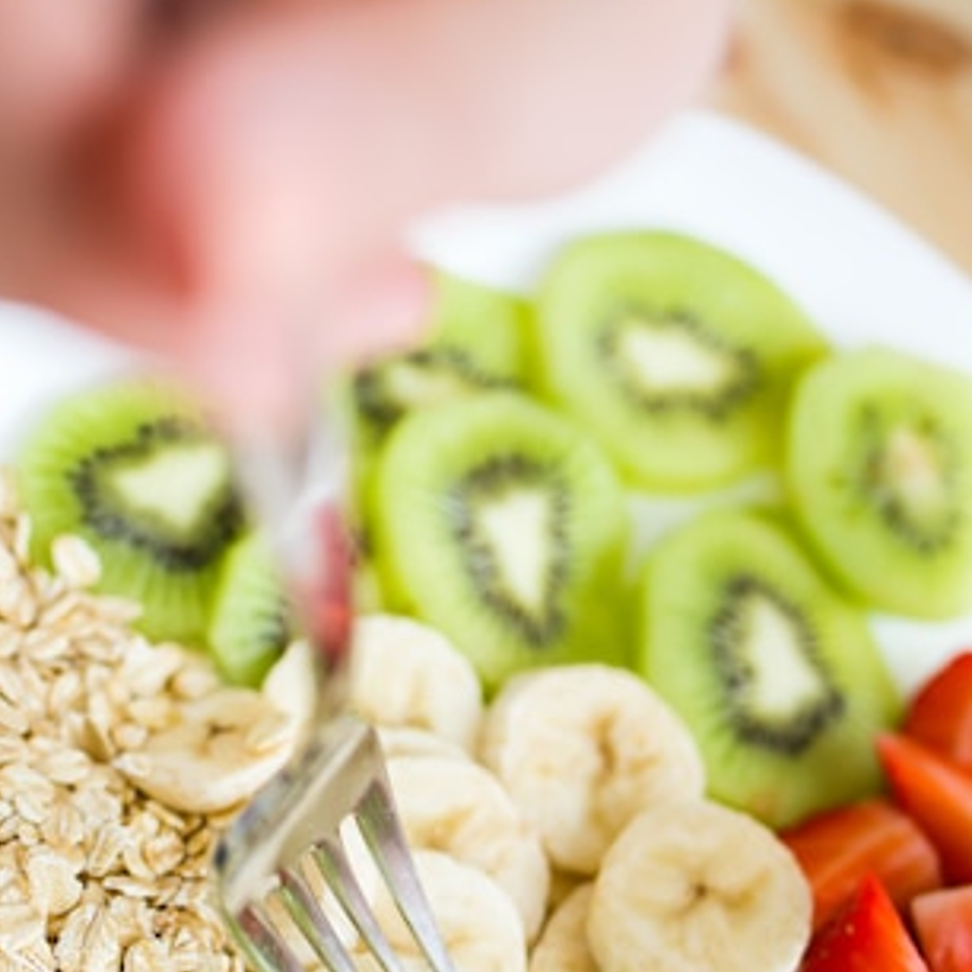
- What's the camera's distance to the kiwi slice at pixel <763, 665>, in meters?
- 0.524 m.
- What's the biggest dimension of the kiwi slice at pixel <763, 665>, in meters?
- 0.047 m.
